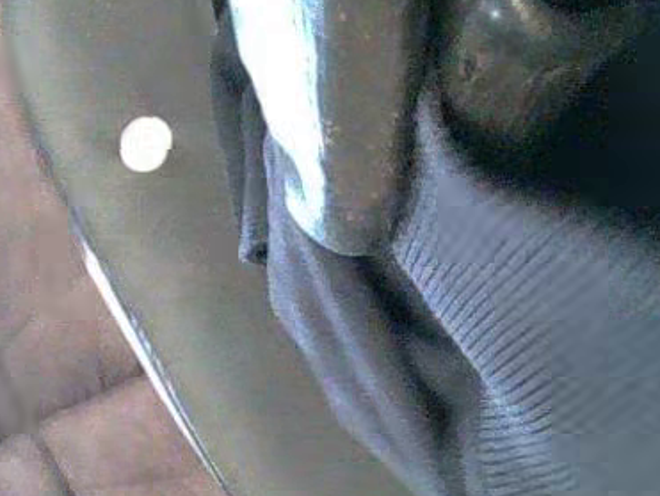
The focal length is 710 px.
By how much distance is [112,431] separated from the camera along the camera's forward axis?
708 mm

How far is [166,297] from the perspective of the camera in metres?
0.255

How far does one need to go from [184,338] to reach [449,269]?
196 mm

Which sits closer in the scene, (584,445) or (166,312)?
(584,445)

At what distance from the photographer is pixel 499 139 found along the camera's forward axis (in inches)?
2.45

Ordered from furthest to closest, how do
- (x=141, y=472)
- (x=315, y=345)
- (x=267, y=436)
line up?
(x=141, y=472)
(x=267, y=436)
(x=315, y=345)

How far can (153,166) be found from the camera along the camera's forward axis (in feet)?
0.876

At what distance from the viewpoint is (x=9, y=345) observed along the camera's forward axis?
72.0 cm

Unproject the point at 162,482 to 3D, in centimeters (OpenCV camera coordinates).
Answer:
(-16.4, 23.1, 69.0)

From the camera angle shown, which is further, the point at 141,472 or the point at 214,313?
the point at 141,472

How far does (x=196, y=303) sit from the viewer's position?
254 mm

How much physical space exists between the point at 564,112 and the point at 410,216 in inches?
0.72

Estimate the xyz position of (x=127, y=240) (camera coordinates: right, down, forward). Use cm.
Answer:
(-7.2, -0.2, 26.0)

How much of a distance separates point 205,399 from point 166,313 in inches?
1.31

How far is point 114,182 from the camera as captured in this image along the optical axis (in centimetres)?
26.7

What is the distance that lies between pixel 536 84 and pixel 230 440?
0.691 ft

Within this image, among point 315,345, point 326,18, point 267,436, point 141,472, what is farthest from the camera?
point 141,472

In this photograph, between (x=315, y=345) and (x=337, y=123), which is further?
(x=315, y=345)

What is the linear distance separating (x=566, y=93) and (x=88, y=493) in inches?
29.02

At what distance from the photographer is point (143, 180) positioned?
0.266 metres

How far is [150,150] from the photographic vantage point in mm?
268

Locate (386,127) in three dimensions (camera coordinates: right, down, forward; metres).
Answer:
(0.005, -0.011, 0.064)

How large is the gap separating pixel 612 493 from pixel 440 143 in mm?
40
